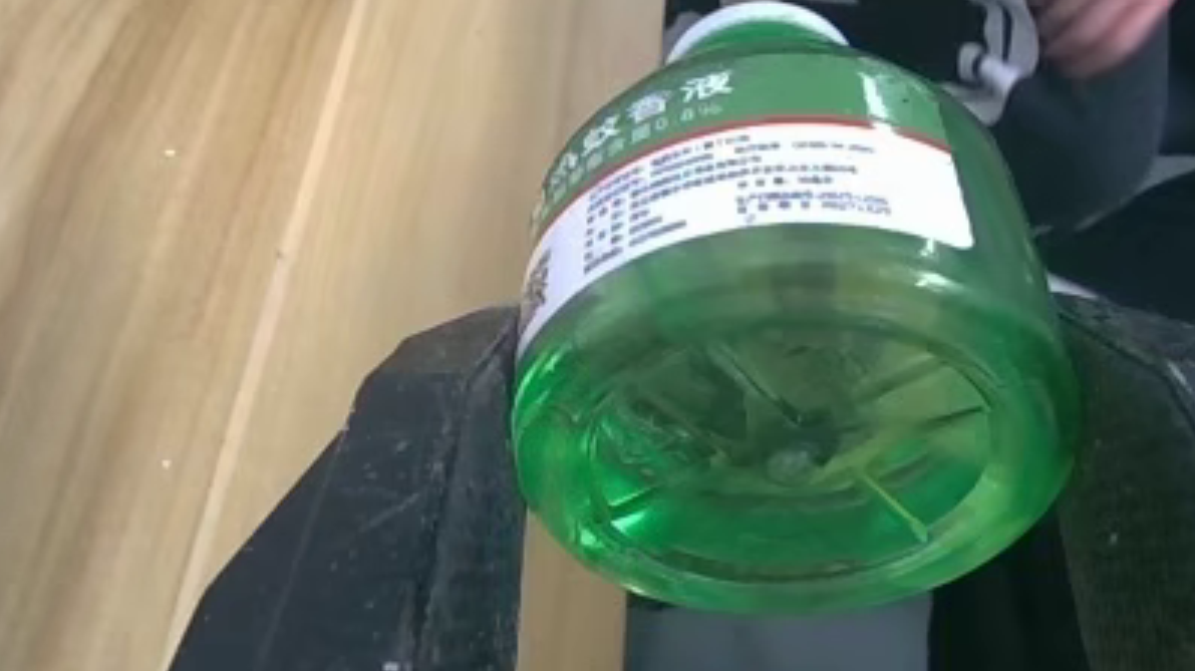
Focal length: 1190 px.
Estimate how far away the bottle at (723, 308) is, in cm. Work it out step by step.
Real size ≈ 3.9 cm
Endpoints: (522, 308), (1052, 308)
Apparent size = 1052 − 522 = 530 px
Distance from the camera = focal length × real size ÷ apparent size = 1190 × 3.9 ÷ 530 = 8.8 cm
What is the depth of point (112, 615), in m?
0.26
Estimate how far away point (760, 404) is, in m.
0.09
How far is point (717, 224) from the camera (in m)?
0.08
